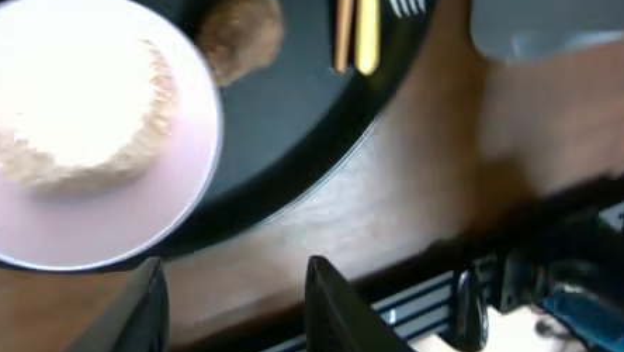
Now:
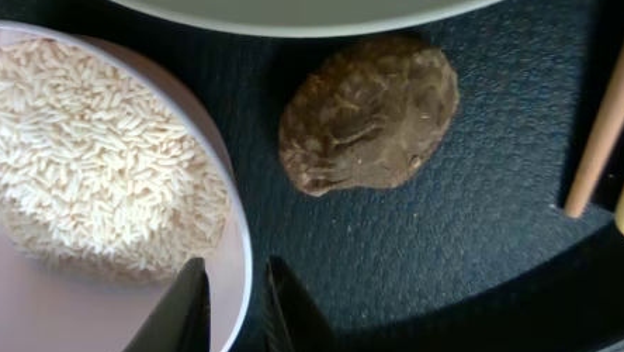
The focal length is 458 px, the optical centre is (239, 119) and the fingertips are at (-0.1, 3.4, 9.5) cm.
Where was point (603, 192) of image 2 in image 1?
[348, 55]
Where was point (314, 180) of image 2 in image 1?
[225, 69]
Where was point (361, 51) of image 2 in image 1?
out of view
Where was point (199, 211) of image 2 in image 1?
[161, 111]
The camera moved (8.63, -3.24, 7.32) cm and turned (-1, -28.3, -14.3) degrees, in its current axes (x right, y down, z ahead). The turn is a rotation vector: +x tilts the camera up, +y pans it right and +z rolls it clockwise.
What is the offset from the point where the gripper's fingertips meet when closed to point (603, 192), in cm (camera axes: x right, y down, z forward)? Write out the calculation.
Same point in image 1: (348, 55)
Lens distortion: small
Without the rotation = (348, 55) rotated by (1, 28.3, 14.3) degrees = (665, 98)
Disparity in y = 98 - 192 = -94 px
Pixels from centre = 98 - 119 = -21 px
Depth = (focal length * move down - pixels from centre * move ahead) / disparity = (458 * (-3.24) - (-21) * 7.32) / (-94) = (-1483.92 - (-153.72)) / (-94) = -1330.2 / (-94) = 14.2 cm
Right of the camera ~ 11.5 cm
Down from the camera ~ 2.3 cm
From the fingertips = (right, down, depth) - fingertips = (11.5, 2.3, 14.2) - (-0.1, 3.4, 9.5) = (11.6, -1.1, 4.7) cm
Between the fingers? no
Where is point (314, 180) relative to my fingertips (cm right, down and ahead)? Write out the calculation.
Same point in image 1: (225, 69)
Lens distortion: small
Without the rotation = (225, 69) rotated by (1, 28.3, 14.3) degrees = (482, 83)
Disparity in x = 482 - 314 = 168 px
Pixels from centre = 482 - 239 = 243 px
Depth = (focal length * move right - pixels from centre * move ahead) / disparity = (458 * 8.63 - 243 * 7.32) / 168 = (3952.54 - 1778.76) / 168 = 2173.78 / 168 = 12.9 cm
Right of the camera = (x - centre x) * depth / focal length = (314 - 239) * 12.9 / 458 = 2.1 cm
Down from the camera = (y - centre y) * depth / focal length = (180 - 119) * 12.9 / 458 = 1.7 cm
From the fingertips = (right, down, depth) - fingertips = (2.1, 1.7, 12.9) - (-0.1, 3.4, 9.5) = (2.2, -1.7, 3.4) cm
Between the fingers? no
